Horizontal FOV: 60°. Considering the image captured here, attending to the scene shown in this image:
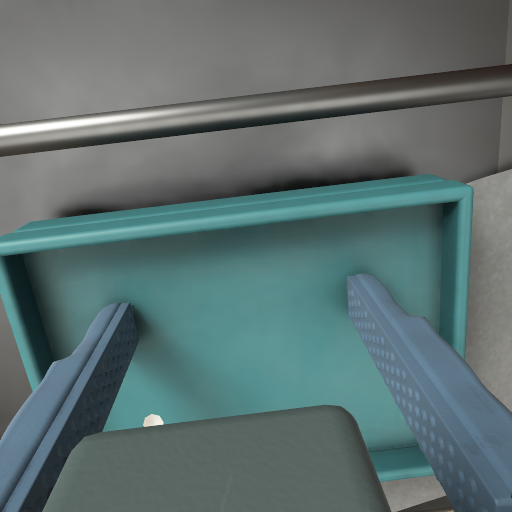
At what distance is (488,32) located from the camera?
167 mm

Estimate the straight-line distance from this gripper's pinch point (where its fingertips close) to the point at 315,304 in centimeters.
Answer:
2.8

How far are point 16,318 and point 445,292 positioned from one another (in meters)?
0.15

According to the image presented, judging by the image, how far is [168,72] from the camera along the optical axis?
0.17m

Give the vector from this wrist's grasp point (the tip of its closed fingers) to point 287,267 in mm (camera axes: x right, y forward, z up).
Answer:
(17, -5, 16)

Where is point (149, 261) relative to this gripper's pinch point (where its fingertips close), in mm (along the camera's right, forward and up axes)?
(-33, -8, 18)

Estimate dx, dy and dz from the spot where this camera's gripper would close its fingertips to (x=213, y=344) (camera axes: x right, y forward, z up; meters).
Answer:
(-0.011, 0.005, -0.015)

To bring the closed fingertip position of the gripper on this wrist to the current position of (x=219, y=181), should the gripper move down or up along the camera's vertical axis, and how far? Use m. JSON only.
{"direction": "up", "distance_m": 0.051}

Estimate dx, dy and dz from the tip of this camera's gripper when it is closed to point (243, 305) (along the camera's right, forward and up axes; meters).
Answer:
(0.001, 0.000, 0.001)

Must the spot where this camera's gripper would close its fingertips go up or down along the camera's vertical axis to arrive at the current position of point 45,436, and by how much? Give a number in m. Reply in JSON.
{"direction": "down", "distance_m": 0.020}

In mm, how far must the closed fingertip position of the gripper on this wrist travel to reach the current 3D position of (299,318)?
23

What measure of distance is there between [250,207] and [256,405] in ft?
0.28

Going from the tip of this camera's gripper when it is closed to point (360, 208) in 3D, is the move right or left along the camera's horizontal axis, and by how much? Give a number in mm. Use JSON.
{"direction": "right", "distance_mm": 39}

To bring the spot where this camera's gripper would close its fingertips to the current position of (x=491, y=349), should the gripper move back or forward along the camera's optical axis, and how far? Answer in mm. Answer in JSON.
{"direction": "forward", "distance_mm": 40}

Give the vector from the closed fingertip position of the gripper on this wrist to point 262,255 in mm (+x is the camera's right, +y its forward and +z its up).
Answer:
(8, -7, 20)

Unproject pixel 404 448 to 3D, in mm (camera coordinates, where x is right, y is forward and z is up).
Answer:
(64, 191, -83)

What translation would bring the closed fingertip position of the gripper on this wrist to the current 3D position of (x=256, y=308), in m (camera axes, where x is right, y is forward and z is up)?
(0.006, 0.000, 0.000)

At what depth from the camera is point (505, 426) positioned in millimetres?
85

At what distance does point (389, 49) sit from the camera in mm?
167

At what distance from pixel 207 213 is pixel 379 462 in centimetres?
12.8
